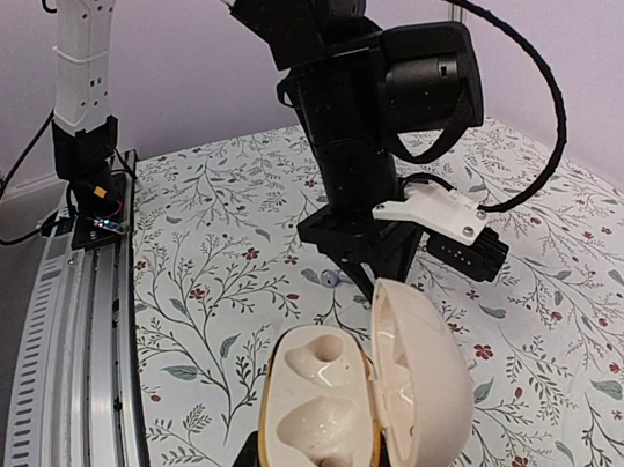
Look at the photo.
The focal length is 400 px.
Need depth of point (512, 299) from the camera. Approx. 34.3 cm.
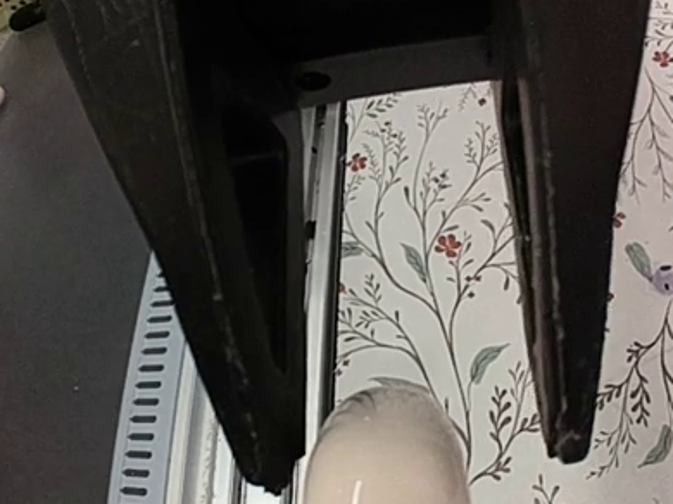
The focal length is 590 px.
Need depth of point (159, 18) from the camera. Approx. 6.5 cm.
